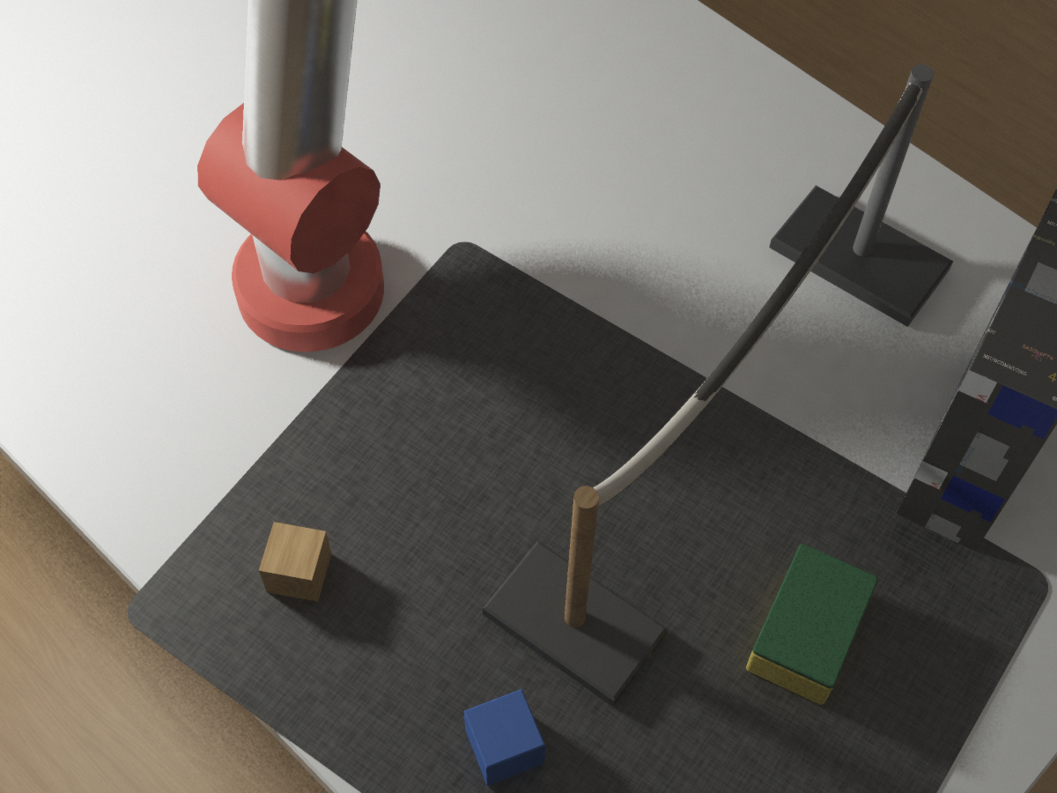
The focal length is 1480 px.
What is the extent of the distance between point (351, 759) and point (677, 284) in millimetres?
450

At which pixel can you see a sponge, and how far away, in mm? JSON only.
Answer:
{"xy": [812, 624], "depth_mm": 983}

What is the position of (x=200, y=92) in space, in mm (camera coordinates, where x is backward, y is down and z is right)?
(-1270, -262, -282)

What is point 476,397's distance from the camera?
1.115 meters

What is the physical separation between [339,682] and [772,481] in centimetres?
34.3

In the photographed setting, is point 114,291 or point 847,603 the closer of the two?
point 847,603

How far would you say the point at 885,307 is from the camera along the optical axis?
114.9cm

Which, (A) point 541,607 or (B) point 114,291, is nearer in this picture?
(A) point 541,607

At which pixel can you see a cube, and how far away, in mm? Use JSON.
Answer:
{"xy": [505, 737], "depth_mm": 940}

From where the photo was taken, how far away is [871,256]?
1.167 metres

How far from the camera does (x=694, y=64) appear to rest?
129.1cm

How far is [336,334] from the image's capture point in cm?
112.1

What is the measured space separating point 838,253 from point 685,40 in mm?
267

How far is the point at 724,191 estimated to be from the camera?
1219 millimetres

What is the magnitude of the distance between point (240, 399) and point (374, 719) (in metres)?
0.274

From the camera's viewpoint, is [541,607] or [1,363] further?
[1,363]

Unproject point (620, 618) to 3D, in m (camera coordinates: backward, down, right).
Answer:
(-1.009, 0.152, 0.063)

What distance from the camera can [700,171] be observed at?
1230mm

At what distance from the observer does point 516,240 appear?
46.94 inches
